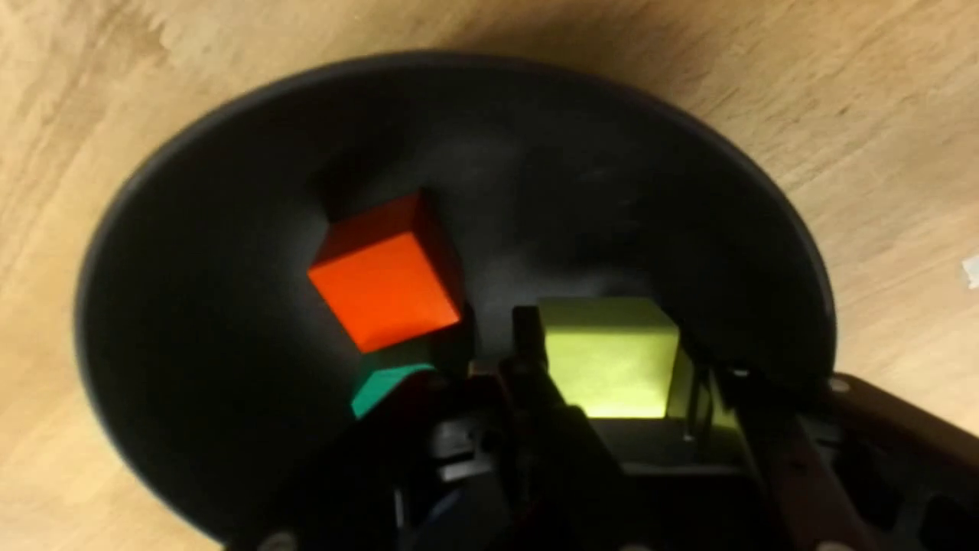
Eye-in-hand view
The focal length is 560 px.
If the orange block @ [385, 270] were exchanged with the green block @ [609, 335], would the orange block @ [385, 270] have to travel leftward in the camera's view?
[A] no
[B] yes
[A]
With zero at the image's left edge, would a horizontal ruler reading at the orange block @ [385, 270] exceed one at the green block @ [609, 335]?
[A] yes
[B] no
[B]
